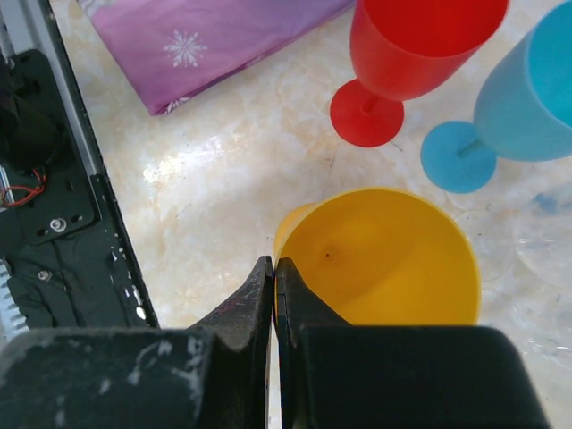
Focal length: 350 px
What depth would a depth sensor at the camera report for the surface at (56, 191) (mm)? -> 338
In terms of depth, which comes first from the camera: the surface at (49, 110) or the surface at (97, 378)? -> surface at (97, 378)
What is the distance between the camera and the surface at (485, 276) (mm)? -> 331
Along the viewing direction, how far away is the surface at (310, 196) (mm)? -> 344
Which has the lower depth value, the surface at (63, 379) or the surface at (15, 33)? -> surface at (63, 379)
